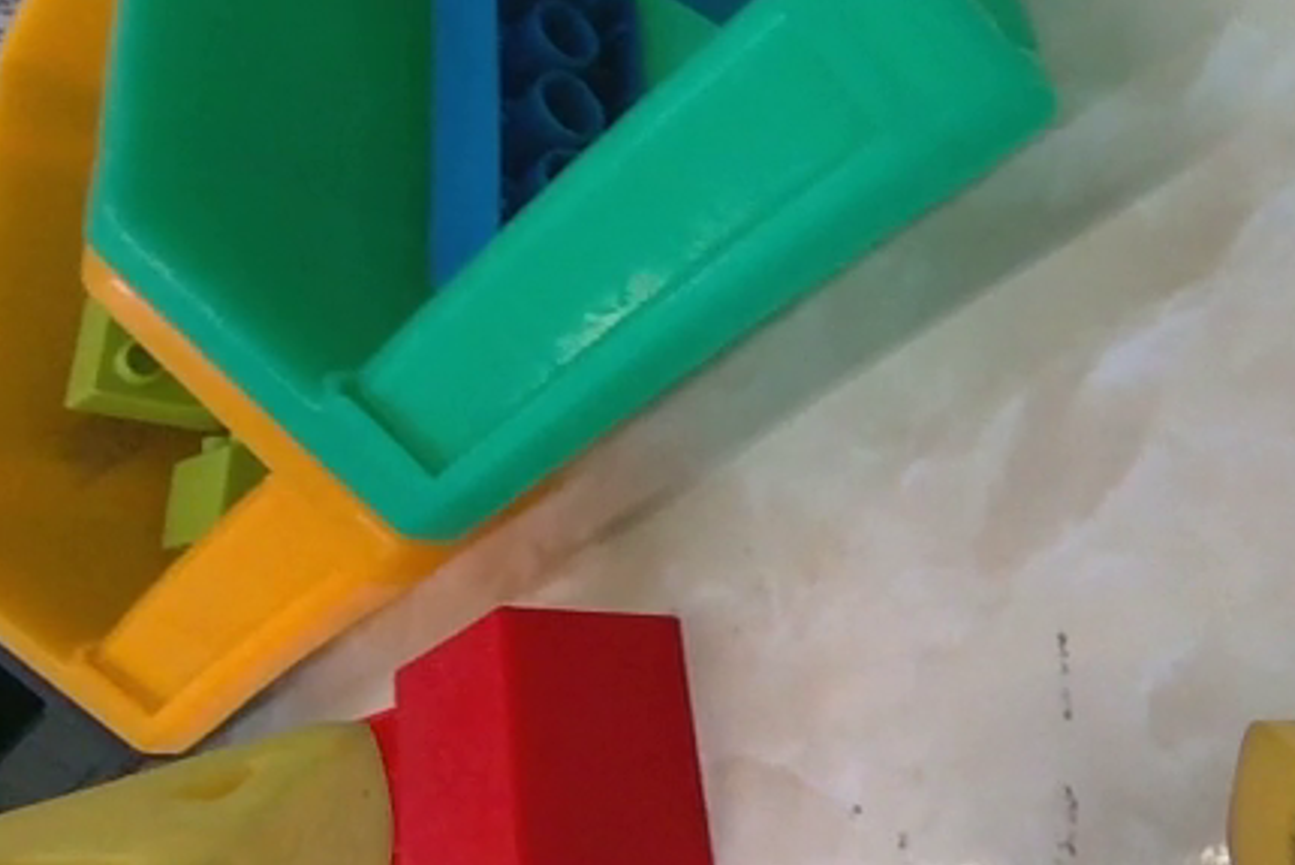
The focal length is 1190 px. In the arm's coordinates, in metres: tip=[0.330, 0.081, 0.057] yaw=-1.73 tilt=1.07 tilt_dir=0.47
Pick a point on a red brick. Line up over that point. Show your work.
Red brick: pixel (549, 761)
Where the gripper would land: (1142, 773)
Offset right in the picture: about -0.073 m
Offset up in the picture: about 0.001 m
Picture right, in the arm's axes = (cos(yaw), sin(yaw)) = (cos(-1.73), sin(-1.73)) = (-0.159, -0.987)
Picture up, in the arm's axes = (-sin(yaw), cos(yaw)) = (0.987, -0.159)
Move = offset right * picture right + offset up * picture up = -0.073 * (-0.159, -0.987) + 0.001 * (0.987, -0.159) = (0.013, 0.072) m
Target = tip + move = (0.330, 0.081) + (0.013, 0.072) = (0.343, 0.153) m
Length of the move = sqrt(0.013^2 + 0.072^2) = 0.073 m
Lined up to begin with (within 0.02 m)? 0.073 >= 0.02, so no
